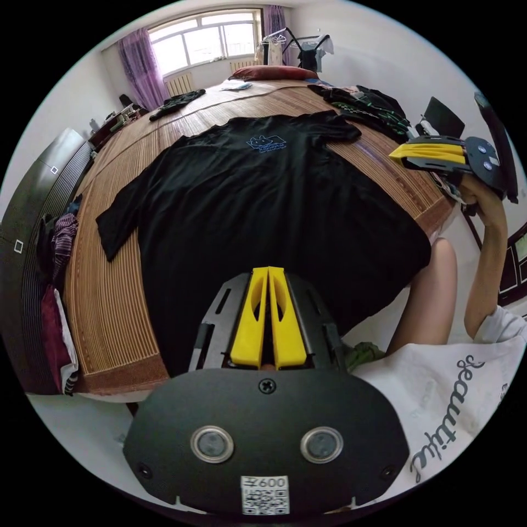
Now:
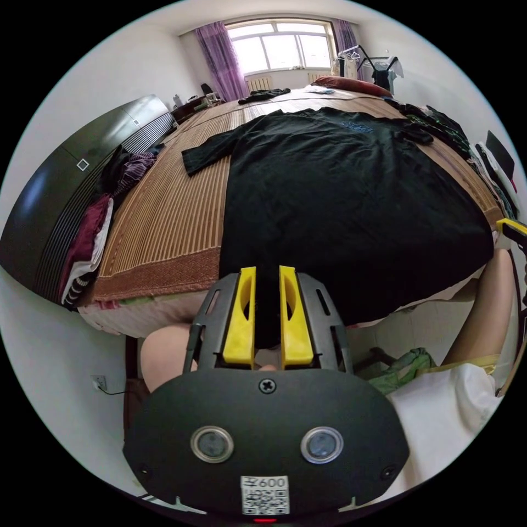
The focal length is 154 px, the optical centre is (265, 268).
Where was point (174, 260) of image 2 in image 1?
[135, 364]
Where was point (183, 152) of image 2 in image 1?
[96, 220]
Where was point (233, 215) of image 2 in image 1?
[158, 324]
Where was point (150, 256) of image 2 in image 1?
[117, 359]
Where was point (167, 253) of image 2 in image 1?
[127, 357]
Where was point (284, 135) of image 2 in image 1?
[182, 189]
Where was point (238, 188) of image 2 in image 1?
[153, 288]
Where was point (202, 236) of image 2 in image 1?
[145, 344]
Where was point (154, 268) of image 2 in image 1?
[125, 370]
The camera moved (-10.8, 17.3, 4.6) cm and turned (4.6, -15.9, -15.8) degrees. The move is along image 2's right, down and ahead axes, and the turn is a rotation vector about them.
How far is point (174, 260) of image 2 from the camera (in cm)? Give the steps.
Match in image 1: (135, 364)
Lens distortion: too large to triangulate
Depth ~ 24.7 cm
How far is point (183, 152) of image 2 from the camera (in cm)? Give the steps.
Match in image 1: (96, 220)
Lens distortion: too large to triangulate
Depth ~ 46.0 cm
